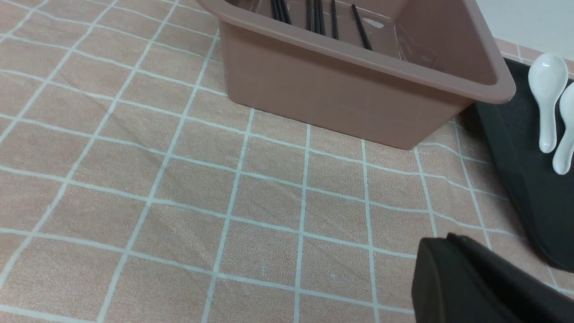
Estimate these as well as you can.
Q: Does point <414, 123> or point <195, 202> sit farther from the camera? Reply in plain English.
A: The farther one is point <414, 123>.
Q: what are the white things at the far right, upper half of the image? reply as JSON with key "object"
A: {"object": "spoons"}
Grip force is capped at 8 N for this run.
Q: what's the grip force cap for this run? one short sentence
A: The grip force cap is 8 N.
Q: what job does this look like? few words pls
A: Sorting utensils
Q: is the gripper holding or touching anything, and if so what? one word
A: Nothing
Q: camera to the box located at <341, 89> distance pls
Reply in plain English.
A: 0.276 m from the camera.
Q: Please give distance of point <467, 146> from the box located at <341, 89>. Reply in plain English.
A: About 0.156 m, straight-line.
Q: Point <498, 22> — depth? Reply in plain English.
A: Maybe 0.519 m.
